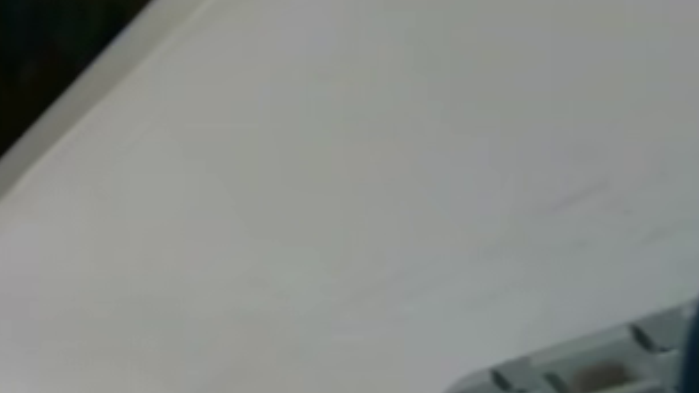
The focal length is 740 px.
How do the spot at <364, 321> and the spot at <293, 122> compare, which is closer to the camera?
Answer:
the spot at <293, 122>
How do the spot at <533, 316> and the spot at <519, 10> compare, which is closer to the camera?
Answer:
the spot at <519, 10>
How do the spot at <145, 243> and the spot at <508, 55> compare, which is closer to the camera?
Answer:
the spot at <508, 55>
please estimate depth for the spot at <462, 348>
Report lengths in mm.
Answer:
about 494 mm
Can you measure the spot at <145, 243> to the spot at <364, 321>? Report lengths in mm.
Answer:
about 169 mm
